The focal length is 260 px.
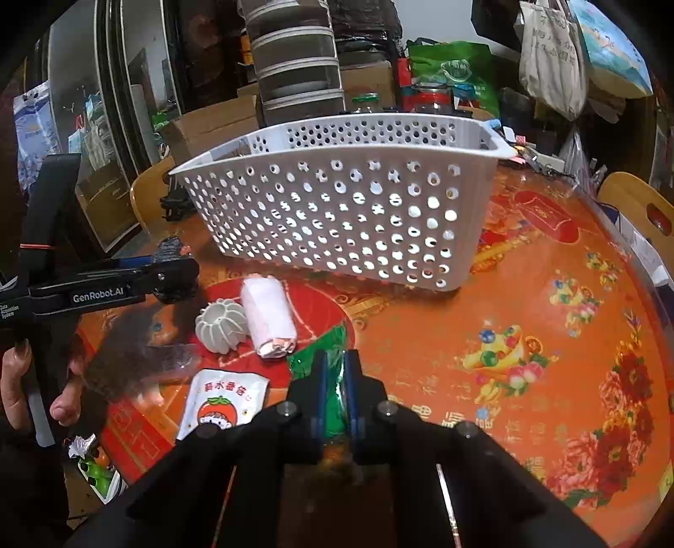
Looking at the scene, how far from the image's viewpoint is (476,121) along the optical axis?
0.232 meters

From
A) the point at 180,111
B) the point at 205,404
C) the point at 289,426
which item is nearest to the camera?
the point at 289,426

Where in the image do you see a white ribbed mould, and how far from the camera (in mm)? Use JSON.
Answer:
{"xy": [221, 324], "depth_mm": 189}

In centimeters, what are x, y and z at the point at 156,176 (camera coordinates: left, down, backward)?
(55.4, -35.1, -60.8)

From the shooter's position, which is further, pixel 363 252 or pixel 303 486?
pixel 363 252

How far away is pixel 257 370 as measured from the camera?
0.642 feet

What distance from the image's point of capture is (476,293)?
0.218 metres

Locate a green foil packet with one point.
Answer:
(324, 345)

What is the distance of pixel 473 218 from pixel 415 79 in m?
1.192

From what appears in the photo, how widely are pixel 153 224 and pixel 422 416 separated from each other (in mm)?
647

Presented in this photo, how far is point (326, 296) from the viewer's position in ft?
0.802

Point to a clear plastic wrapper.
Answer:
(168, 358)

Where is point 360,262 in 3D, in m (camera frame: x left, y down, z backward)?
(-0.022, -0.023, -0.220)

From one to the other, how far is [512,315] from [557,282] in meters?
0.094

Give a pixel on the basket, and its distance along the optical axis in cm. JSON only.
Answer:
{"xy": [337, 219], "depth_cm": 19.1}

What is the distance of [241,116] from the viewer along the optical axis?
0.553 metres

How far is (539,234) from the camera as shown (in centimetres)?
27.0

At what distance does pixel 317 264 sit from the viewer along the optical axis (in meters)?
0.246

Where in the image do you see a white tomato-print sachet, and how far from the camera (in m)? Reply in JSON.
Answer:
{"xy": [223, 398], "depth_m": 0.163}

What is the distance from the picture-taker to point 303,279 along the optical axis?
0.266m

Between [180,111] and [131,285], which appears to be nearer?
[131,285]

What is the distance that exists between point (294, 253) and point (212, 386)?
0.143 metres

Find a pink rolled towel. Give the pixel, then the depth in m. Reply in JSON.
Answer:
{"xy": [269, 314], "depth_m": 0.198}
